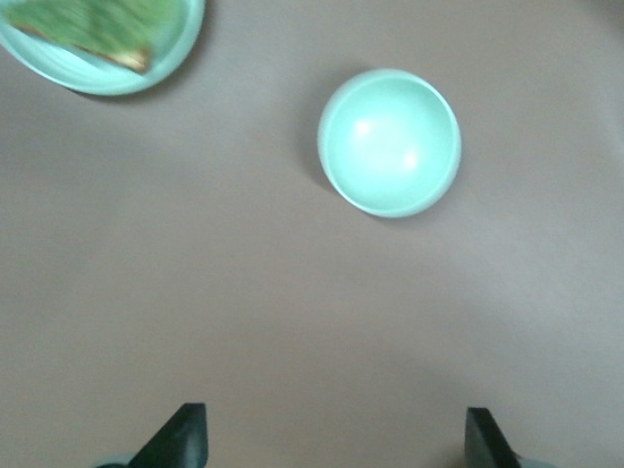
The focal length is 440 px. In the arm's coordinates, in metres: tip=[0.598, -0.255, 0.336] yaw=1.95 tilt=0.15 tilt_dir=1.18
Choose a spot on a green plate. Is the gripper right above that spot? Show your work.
Green plate: pixel (123, 81)
Going straight down, the gripper lands at: (321, 261)
Offset right in the picture ~ -0.189 m
Offset up in the picture ~ 0.190 m
Picture right, in the arm's axes = (cos(yaw), sin(yaw)) = (cos(1.95), sin(1.95)) = (-0.370, 0.929)
Picture up, in the arm's axes = (-sin(yaw), cos(yaw)) = (-0.929, -0.370)
Move = offset right * picture right + offset up * picture up = -0.189 * (-0.370, 0.929) + 0.190 * (-0.929, -0.370) = (-0.107, -0.246) m
Goal = tip + move = (0.598, -0.255) + (-0.107, -0.246) = (0.491, -0.501) m
Distance to move = sqrt((-0.107)**2 + (-0.246)**2) = 0.268 m
Lined up (within 0.02 m)? 0.268 >= 0.02, so no
